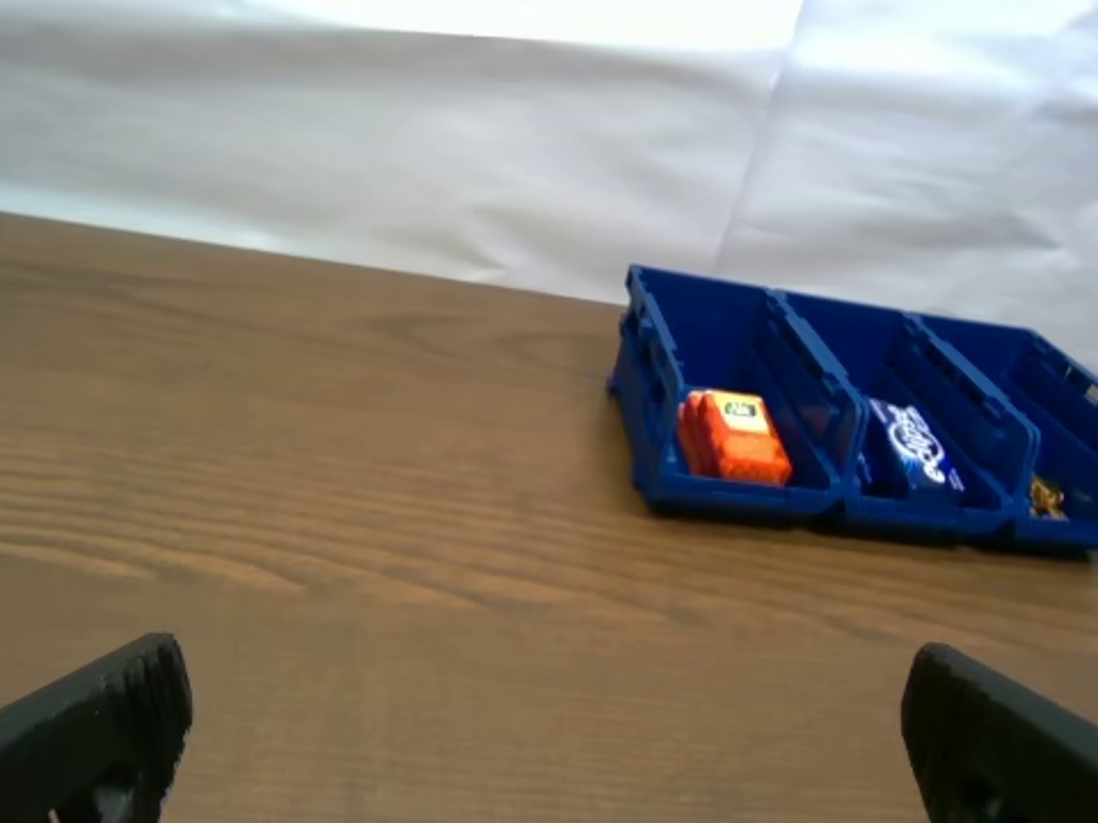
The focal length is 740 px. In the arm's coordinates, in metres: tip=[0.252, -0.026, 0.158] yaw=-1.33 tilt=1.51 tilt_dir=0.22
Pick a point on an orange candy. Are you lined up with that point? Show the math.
Orange candy: pixel (733, 446)
Going straight down, the gripper lands: below the picture
Offset right in the picture ≈ 0.114 m
Offset up in the picture ≈ 0.267 m
Picture right, in the arm's axes = (cos(yaw), sin(yaw)) = (cos(-1.33), sin(-1.33)) = (0.238, -0.971)
Picture up, in the arm's axes = (-sin(yaw), cos(yaw)) = (0.971, 0.238)
Move = offset right · picture right + offset up · picture up = 0.114 · (0.238, -0.971) + 0.267 · (0.971, 0.238) = (0.286, -0.047) m
Goal = tip + move = (0.252, -0.026) + (0.286, -0.047) = (0.538, -0.073) m
Length of the move = √(0.286² + (-0.047)²) = 0.290 m
Lined up (within 0.02 m)? 0.290 ≥ 0.02, so no
